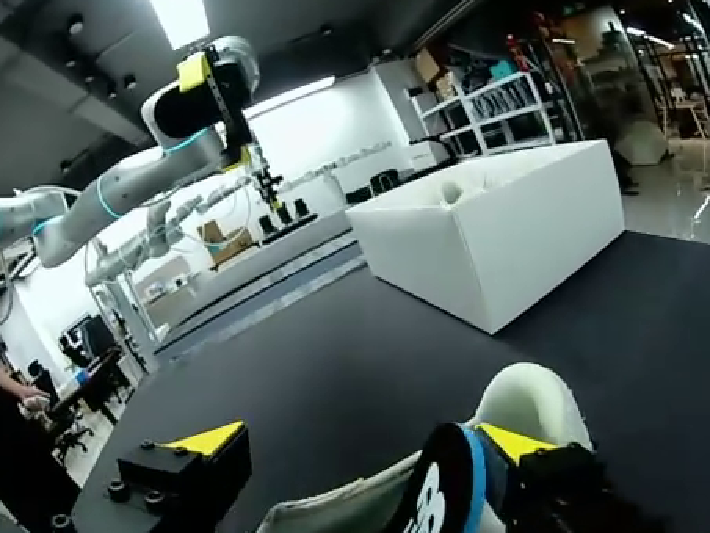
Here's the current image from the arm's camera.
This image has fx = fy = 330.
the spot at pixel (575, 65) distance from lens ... 244.7cm
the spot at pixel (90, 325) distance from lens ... 188.7cm
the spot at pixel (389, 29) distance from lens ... 394.7cm
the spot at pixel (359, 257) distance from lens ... 85.9cm
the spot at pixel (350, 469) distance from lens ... 23.0cm
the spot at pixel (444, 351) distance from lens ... 33.0cm
